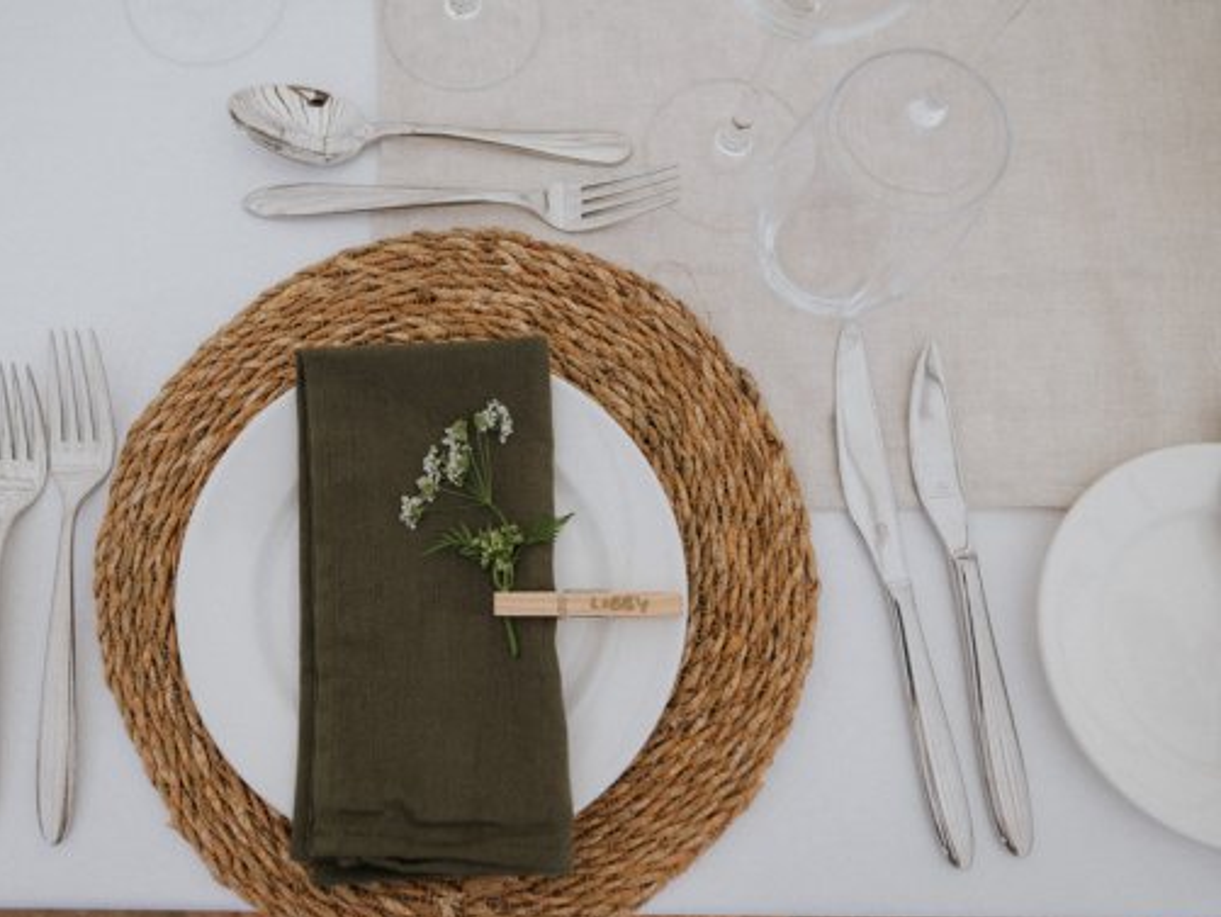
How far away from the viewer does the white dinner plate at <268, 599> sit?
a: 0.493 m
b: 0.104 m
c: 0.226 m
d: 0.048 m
a
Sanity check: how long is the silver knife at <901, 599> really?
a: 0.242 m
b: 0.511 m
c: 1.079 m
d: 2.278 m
a
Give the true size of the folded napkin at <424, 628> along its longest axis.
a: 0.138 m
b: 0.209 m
b
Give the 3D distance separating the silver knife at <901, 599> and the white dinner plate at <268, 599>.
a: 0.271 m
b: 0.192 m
a
